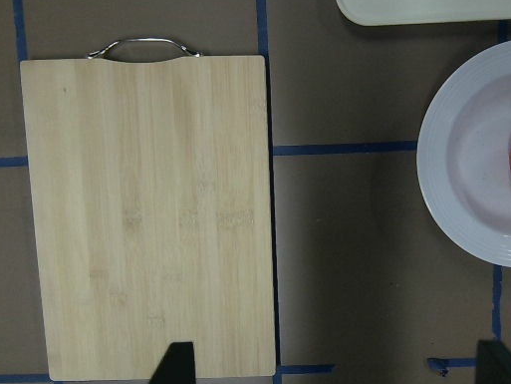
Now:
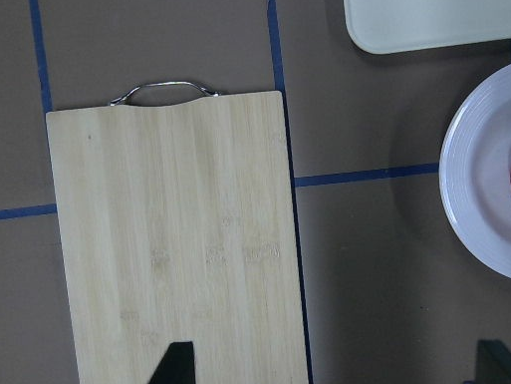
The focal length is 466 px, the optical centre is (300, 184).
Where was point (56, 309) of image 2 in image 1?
[23, 264]
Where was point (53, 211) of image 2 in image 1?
[24, 164]
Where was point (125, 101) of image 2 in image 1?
[103, 55]
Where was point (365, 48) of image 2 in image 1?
[352, 18]
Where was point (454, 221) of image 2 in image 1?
[429, 201]
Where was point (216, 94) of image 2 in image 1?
[197, 54]
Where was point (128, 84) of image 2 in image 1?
[107, 37]
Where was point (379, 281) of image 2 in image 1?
[350, 255]
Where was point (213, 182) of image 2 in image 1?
[190, 144]
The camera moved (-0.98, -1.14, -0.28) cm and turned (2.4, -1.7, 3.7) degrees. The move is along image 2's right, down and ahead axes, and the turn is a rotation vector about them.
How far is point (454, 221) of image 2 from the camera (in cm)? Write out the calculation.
In image 1: (429, 201)
Lens distortion: small
Without the rotation = (429, 201) rotated by (-2.4, 1.7, -3.7) degrees = (446, 212)
Disparity in y = 212 - 221 = -9 px, too small to triangulate
Depth by eye ~ 47.2 cm
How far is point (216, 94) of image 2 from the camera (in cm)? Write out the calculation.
In image 1: (197, 54)
Lens distortion: small
Without the rotation = (197, 54) rotated by (-2.4, 1.7, -3.7) degrees = (205, 82)
Disparity in y = 82 - 94 = -12 px
Pixels from centre = 82 - 184 = -102 px
Depth = (focal length * move down - pixels from centre * move ahead) / disparity = (466 * (-1.14) - (-102) * (-0.28)) / (-12) = (-531.24 - 28.56) / (-12) = -559.8 / (-12) = 46.6 cm
